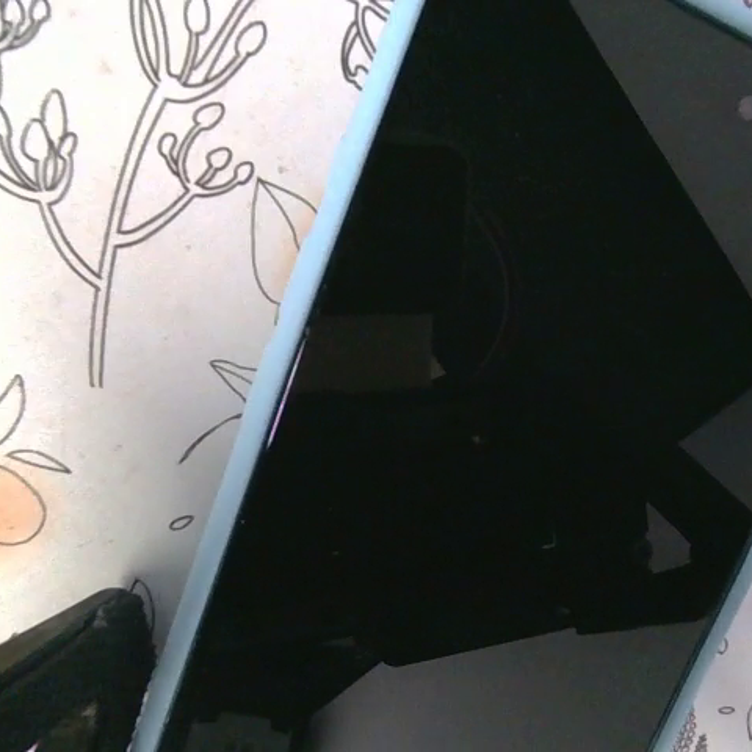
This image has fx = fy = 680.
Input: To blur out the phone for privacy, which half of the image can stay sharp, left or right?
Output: left
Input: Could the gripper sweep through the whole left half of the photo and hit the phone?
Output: no
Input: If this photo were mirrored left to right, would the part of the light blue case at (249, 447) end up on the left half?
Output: no
